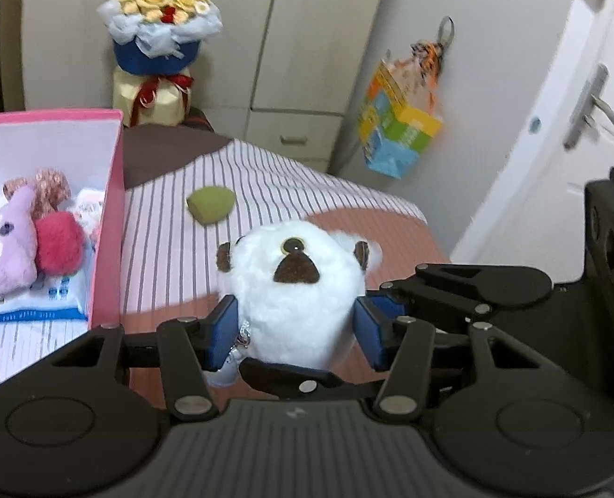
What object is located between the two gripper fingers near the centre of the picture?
It is a round, white plush toy with dark brown features.

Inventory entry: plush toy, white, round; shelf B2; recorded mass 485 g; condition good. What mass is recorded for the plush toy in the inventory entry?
485 g

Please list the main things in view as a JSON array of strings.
["black robotic gripper", "white plush toy", "green round object", "striped cloth", "pink-edged box", "soft toys", "colourful hanging bag", "blue pot with wrapping", "door with handle"]

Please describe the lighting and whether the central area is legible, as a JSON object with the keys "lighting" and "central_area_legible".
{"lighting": "bright and even", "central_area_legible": true}

How far away does pixel (65, 328) sit from the point where this was shot?
About 22.7 centimeters

Estimate how far from the lens pixel (238, 52) is.
About 86.4 centimeters

